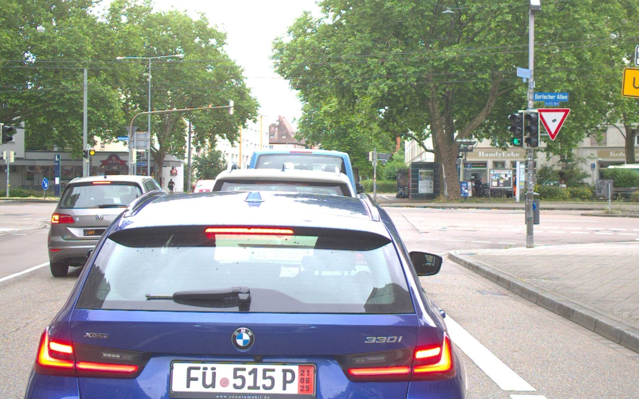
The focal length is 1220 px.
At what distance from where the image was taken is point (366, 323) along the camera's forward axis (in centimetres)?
427

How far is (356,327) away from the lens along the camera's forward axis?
14.4 ft

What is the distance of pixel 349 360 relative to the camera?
435cm

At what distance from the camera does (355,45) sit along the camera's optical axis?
7215 cm

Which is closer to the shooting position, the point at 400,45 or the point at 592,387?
the point at 592,387

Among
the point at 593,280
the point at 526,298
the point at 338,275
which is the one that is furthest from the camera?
the point at 593,280

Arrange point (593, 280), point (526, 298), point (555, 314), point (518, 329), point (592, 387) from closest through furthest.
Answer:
point (592, 387) < point (518, 329) < point (555, 314) < point (526, 298) < point (593, 280)

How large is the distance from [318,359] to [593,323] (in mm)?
9279

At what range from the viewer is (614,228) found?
3668 cm

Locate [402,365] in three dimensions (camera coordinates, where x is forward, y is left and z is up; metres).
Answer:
(4.37, -0.30, -0.59)

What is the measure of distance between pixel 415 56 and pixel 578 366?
60.3 m

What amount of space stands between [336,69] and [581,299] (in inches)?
2284

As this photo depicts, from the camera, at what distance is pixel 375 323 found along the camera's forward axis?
4.28 meters

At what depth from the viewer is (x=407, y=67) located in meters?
68.5

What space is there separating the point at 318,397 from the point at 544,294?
1189cm

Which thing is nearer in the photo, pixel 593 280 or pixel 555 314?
pixel 555 314

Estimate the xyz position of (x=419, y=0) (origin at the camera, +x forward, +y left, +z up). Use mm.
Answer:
(74666, -6120, 12157)

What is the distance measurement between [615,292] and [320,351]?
39.5ft

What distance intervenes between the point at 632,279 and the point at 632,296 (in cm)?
248

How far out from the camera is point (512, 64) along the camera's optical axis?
2758 inches

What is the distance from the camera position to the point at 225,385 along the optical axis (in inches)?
171

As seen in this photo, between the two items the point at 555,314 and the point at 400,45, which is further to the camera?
the point at 400,45

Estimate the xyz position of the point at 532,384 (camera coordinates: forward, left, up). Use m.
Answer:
(9.37, -1.64, -1.41)
